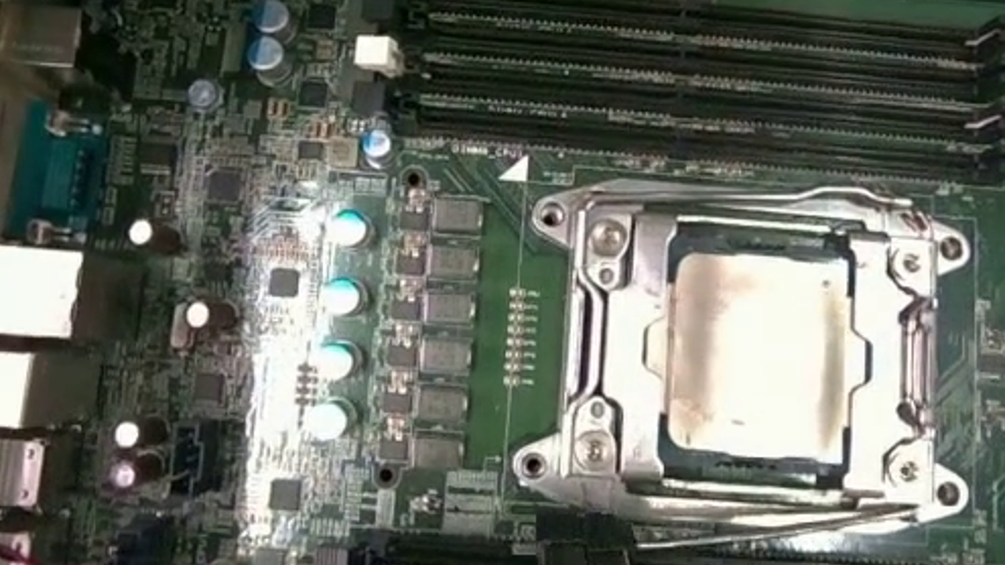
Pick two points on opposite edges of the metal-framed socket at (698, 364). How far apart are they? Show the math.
Real size ≈ 8.3 cm
Edge pixels: (566, 360), (931, 372)
Apparent size = √((931 − 566)² + (372 − 360)²) = 365 px
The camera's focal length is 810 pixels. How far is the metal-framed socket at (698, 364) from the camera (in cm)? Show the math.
Depth = focal length × real size / apparent size = 810 × 8.3 / 365 = 18.4 cm
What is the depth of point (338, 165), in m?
0.19
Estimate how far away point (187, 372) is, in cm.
18.0
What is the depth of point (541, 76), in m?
0.19
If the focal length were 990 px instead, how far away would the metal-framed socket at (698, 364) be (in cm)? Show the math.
Depth = focal length × real size / apparent size = 990 × 8.3 / 365 = 22.5 cm
